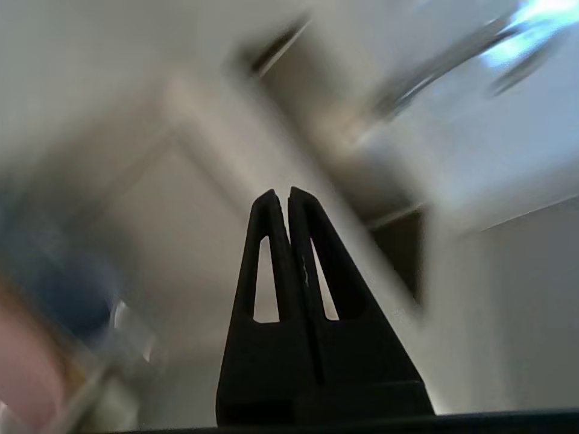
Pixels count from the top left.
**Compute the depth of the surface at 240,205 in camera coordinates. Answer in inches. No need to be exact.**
21 in

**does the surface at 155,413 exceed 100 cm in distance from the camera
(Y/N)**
N

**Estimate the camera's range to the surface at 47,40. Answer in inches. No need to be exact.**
12 in

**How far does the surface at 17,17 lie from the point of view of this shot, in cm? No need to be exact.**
29 cm

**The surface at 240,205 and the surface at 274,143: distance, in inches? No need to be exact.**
4 in

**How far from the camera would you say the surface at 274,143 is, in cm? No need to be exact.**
51 cm

